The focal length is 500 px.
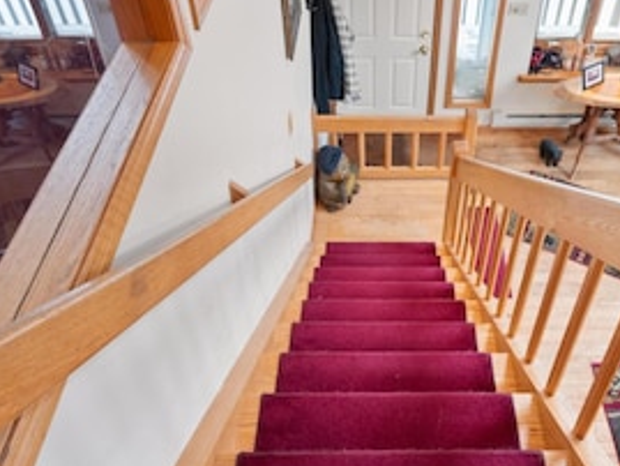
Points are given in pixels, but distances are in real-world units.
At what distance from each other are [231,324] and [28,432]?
3.10ft

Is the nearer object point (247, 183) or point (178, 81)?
point (178, 81)

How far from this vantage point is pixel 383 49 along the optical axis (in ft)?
13.2

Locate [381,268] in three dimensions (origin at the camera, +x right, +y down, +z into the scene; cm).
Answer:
(45, 17, 288)

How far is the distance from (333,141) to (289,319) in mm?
2284

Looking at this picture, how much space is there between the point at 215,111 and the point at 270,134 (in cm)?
78

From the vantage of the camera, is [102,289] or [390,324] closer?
[102,289]

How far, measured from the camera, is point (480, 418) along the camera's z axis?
1310mm

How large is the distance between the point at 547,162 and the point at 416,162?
1120 mm

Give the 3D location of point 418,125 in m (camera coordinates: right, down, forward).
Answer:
(0.79, -0.77, 3.31)

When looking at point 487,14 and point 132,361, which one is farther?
point 487,14

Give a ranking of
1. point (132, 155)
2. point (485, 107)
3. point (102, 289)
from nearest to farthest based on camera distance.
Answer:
1. point (102, 289)
2. point (132, 155)
3. point (485, 107)

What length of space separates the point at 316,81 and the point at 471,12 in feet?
5.05

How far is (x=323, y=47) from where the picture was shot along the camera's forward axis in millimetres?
3307

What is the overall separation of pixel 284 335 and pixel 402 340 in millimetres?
465

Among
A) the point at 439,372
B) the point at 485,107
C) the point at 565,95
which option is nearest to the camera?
the point at 439,372

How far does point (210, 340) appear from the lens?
148 cm

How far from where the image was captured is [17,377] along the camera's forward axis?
572 millimetres

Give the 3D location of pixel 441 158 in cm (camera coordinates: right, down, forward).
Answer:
(104, -60, 364)

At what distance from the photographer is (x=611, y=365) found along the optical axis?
0.92 metres

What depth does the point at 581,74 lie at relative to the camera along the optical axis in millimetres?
3483

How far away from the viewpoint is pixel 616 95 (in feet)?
11.1

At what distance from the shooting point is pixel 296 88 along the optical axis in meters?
2.74
